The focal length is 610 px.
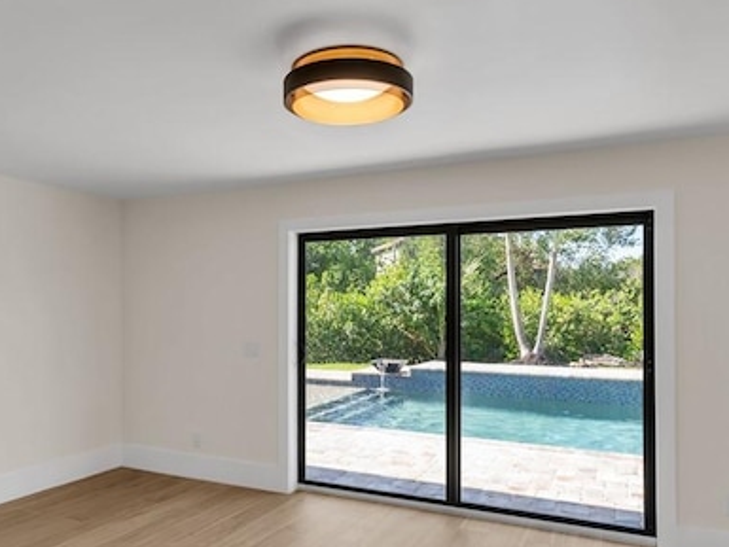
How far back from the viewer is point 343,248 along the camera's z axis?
4805 millimetres

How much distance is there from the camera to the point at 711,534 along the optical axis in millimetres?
3563

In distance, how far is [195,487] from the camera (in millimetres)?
4787

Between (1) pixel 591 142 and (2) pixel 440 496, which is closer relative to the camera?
(1) pixel 591 142

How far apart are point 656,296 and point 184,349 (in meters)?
3.60

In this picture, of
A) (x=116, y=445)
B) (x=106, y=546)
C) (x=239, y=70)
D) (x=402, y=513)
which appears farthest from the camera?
(x=116, y=445)

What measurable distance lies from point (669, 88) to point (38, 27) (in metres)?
2.57

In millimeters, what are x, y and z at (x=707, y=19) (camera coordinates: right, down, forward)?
(1134, -841, 2169)

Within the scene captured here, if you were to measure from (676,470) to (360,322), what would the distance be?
2.27m

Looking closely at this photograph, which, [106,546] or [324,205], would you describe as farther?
[324,205]

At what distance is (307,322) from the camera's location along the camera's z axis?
492cm

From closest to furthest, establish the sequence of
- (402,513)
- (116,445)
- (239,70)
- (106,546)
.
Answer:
1. (239,70)
2. (106,546)
3. (402,513)
4. (116,445)

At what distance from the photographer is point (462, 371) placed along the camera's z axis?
439cm

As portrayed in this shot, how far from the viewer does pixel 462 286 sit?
175 inches

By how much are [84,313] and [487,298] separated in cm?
333

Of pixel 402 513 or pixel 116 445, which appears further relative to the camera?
pixel 116 445

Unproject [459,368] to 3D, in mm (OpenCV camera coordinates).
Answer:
(662, 678, 4389)

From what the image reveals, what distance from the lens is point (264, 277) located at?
4883 mm

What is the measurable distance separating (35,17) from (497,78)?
69.7 inches

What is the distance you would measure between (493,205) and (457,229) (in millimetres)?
365

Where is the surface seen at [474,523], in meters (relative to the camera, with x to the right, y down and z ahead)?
(0.73, 1.68, 4.10)

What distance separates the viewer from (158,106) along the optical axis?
293 cm

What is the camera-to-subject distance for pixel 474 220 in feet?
14.0
